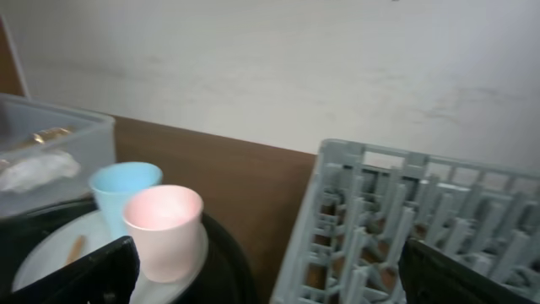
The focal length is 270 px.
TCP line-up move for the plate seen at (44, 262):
25 cm to the left, 17 cm down.
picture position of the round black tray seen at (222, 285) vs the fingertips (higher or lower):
Lower.
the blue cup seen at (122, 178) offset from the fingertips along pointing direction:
23 cm.
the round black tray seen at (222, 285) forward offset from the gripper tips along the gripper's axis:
14 cm.
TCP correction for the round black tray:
5 cm to the left, 19 cm down.
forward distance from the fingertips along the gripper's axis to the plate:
15 cm.
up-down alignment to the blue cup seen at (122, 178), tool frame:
11 cm down.
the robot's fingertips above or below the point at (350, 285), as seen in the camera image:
Above.
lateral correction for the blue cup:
Left.
